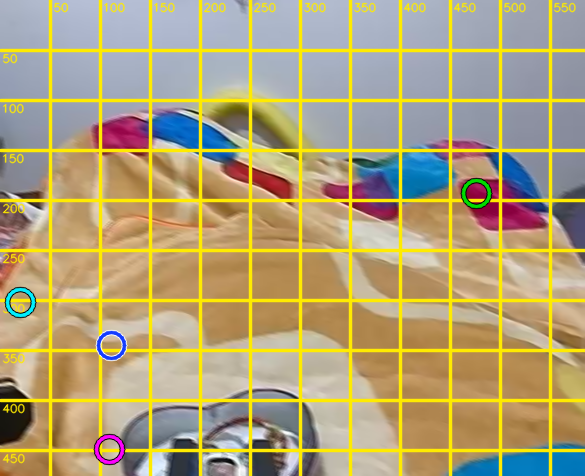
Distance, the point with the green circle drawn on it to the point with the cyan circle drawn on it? 63.0 centimetres.
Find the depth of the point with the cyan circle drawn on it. 55.4 centimetres.
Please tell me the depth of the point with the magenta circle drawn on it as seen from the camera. 26.9 centimetres.
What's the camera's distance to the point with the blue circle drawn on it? 35.4 centimetres.
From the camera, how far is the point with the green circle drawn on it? 71.1 centimetres.
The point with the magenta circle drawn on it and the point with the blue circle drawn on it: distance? 10.0 centimetres.
